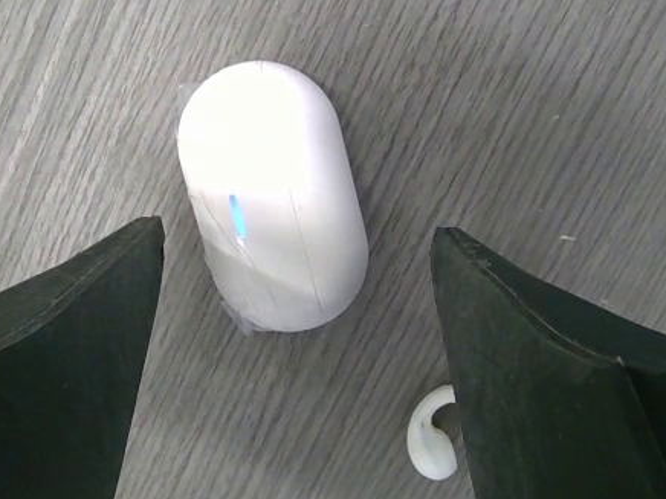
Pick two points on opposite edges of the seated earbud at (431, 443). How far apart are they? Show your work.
True size ≈ 2.2 cm
Opposite edges: (430, 394), (432, 478)
Size in the image = √((432 − 430)² + (478 − 394)²) = 84 px
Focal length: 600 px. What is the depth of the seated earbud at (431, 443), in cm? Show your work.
Distance from the camera = focal length × true size ÷ size in the image = 600 × 2.2 ÷ 84 = 15.7 cm
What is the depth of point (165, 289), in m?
0.165
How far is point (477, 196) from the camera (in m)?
0.160
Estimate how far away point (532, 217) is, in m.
0.160
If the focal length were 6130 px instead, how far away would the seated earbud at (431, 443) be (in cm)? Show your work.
Distance from the camera = focal length × true size ÷ size in the image = 6130 × 2.2 ÷ 84 = 160.5 cm
